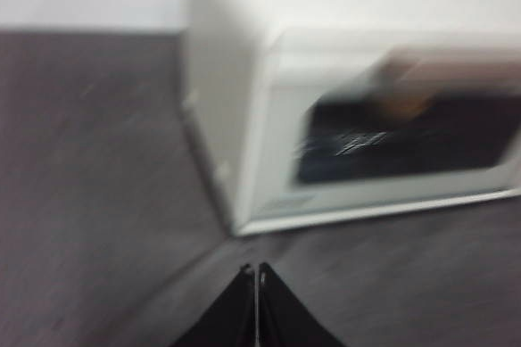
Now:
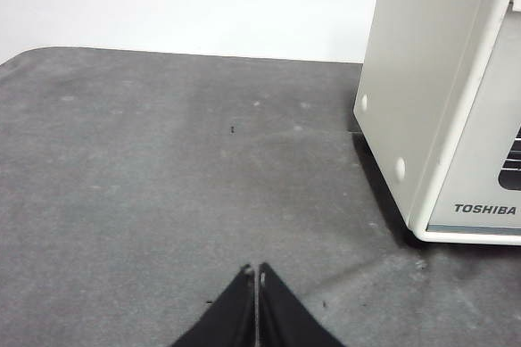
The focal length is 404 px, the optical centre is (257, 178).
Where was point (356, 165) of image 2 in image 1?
[189, 158]
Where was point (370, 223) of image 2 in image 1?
[204, 215]
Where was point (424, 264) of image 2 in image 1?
[248, 247]
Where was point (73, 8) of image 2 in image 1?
out of view
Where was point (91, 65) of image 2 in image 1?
out of view
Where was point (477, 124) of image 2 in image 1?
[268, 146]
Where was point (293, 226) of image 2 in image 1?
[136, 231]
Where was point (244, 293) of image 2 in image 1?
on the gripper
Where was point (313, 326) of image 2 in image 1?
on the gripper
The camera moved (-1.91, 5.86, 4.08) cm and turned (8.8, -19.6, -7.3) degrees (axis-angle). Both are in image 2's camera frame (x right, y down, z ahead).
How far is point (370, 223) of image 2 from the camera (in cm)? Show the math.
Same point in image 1: (204, 215)
Lens distortion: small
Corrected for the turn = (204, 215) rotated by (-8.8, 19.6, 7.3) degrees = (335, 282)
Parallax in y = 282 - 223 = 59 px
Pixels from centre = 282 - 178 = 104 px
Depth = (focal length * move down - pixels from centre * move ahead) / parallax = (404 * 5.86 - 104 * 4.08) / 59 = (2367.44 - 424.32) / 59 = 1943.12 / 59 = 32.9 cm
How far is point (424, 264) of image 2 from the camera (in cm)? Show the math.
Same point in image 1: (248, 247)
Lens distortion: small
Corrected for the turn = (248, 247) rotated by (-8.8, 19.6, 7.3) degrees = (379, 326)
Parallax in y = 326 - 264 = 62 px
Pixels from centre = 326 - 178 = 148 px
Depth = (focal length * move down - pixels from centre * move ahead) / parallax = (404 * 5.86 - 148 * 4.08) / 62 = (2367.44 - 603.84) / 62 = 1763.6 / 62 = 28.4 cm
